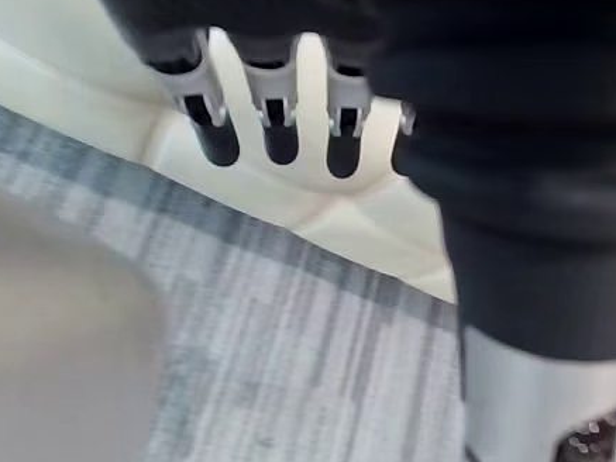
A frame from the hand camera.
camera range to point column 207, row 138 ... 17 centimeters
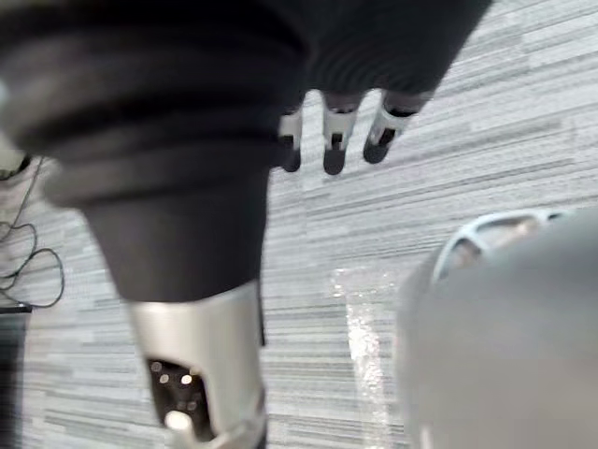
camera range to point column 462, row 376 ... 16 centimeters
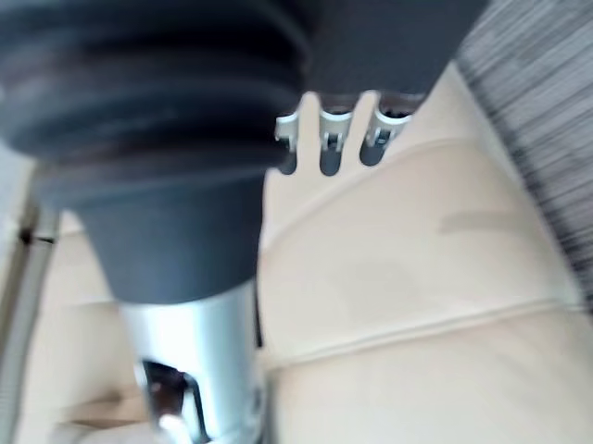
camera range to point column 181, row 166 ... 5 centimeters
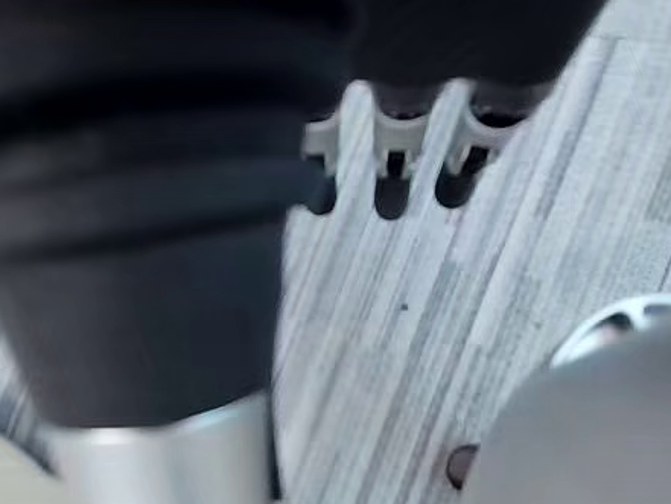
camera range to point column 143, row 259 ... 5 centimeters
